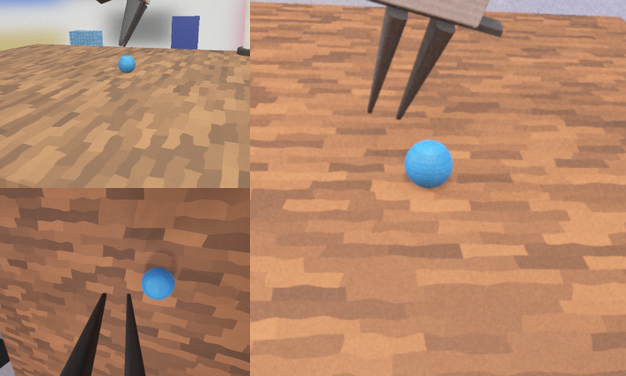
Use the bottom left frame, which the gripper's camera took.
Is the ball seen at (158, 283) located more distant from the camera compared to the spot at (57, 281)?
No.
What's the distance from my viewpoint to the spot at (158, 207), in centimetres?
14.3cm from the camera.
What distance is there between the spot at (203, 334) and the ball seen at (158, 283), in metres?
Roughly 0.126m in a straight line.
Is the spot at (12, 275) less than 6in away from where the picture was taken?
No.
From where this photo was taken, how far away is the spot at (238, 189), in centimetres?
Roughly 12.0cm from the viewpoint.
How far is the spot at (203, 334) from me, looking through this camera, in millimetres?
It's roughly 176mm from the lens.
